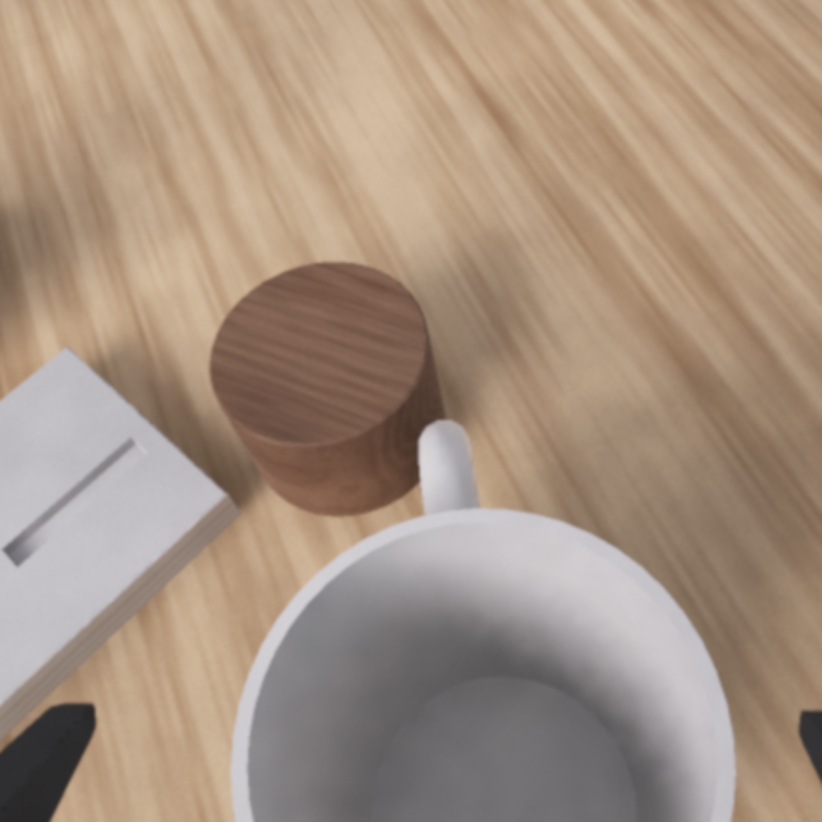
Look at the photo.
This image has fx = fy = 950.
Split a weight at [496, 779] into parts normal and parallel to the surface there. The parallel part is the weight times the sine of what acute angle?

0°

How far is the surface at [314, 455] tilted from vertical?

1°

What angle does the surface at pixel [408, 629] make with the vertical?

5°

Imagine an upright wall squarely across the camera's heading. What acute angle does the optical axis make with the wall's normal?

58°

